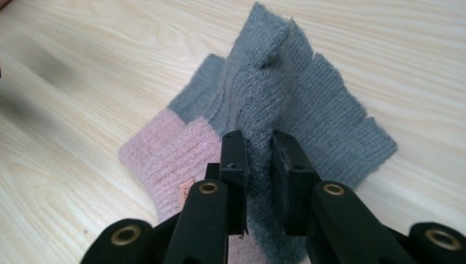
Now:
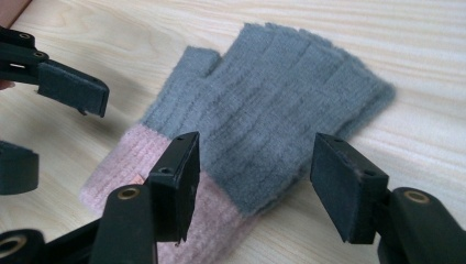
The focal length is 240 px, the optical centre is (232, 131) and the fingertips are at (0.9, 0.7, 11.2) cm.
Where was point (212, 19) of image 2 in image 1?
[214, 25]
